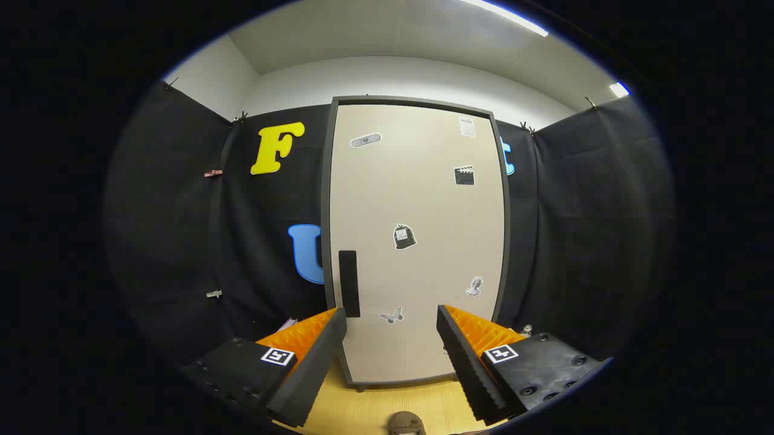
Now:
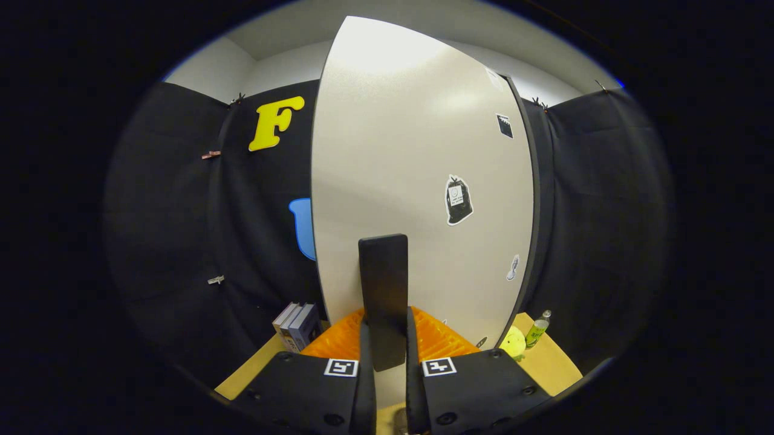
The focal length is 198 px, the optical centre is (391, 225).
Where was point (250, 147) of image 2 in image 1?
[252, 170]
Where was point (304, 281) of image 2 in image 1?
[298, 300]
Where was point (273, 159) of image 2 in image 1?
[271, 185]
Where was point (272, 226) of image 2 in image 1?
[271, 248]
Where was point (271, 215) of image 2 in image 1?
[269, 238]
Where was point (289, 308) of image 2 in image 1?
[287, 323]
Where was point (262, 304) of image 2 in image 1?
[258, 319]
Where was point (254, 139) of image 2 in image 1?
[256, 163]
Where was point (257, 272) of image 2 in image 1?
[255, 289]
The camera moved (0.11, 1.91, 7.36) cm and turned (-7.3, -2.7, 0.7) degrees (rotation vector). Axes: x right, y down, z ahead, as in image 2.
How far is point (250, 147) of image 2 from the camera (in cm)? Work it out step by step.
In image 1: (252, 170)
Lens distortion: too large to triangulate
Depth ≈ 70.1 cm
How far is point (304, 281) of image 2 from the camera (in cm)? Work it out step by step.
In image 1: (298, 300)
Lens distortion: too large to triangulate
Depth ≈ 80.4 cm
